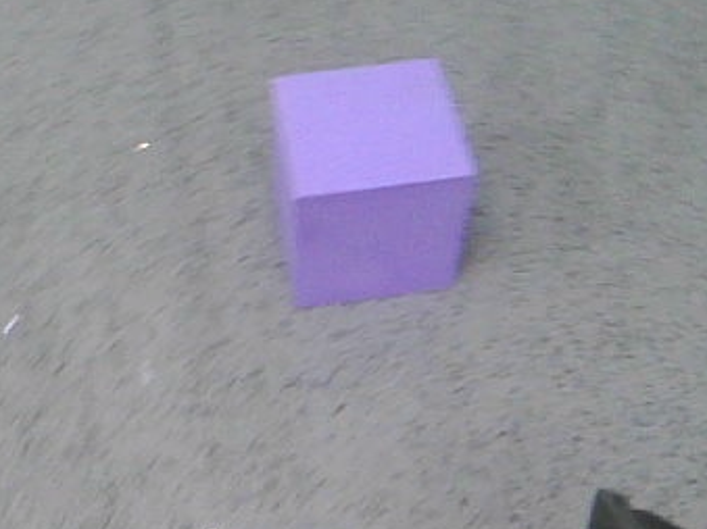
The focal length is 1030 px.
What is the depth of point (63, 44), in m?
0.479
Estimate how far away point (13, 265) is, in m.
0.402
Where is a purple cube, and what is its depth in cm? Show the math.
Position in the image: (374, 155)
Endpoints: (362, 68), (390, 293)
Span in the image = √((390 − 362)² + (293 − 68)²) = 227 px
Physical span ≈ 8.1 cm
Distance from the camera = focal length × physical span ÷ span in the image = 1030 × 8.1 ÷ 227 = 36.8 cm
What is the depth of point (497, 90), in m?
0.449
